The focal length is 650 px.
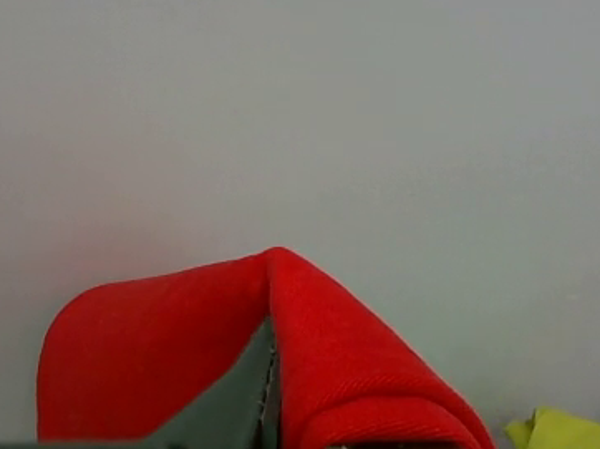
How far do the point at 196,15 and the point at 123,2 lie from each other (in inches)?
1.29

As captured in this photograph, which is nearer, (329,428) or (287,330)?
(329,428)

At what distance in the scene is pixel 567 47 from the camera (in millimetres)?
436

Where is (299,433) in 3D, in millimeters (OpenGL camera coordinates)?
(0, -26, -80)

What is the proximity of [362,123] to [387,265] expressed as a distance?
0.112 metres

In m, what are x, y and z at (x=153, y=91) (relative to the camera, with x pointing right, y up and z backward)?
(-0.065, 0.058, -0.287)

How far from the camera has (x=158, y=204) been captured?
0.315 m

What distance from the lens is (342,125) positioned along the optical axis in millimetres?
355

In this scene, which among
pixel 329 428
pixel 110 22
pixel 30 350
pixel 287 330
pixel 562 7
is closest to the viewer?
pixel 329 428

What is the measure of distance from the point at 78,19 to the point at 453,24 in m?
0.208

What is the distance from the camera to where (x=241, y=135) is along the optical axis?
323 millimetres

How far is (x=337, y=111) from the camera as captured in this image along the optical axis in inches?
13.75

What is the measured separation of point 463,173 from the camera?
433 millimetres

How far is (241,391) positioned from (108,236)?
23.1 cm

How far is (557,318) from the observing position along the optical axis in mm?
614

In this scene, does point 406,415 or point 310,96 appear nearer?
point 406,415

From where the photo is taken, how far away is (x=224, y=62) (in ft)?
0.982

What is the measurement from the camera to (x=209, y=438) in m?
0.077

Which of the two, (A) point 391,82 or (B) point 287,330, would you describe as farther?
(A) point 391,82

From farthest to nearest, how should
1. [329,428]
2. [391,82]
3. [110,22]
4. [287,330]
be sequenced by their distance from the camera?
[391,82] > [110,22] > [287,330] > [329,428]

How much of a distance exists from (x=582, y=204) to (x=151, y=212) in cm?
38.5

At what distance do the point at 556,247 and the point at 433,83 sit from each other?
24.5 cm

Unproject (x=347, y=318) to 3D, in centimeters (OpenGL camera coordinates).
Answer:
(0.8, -1.6, -10.9)
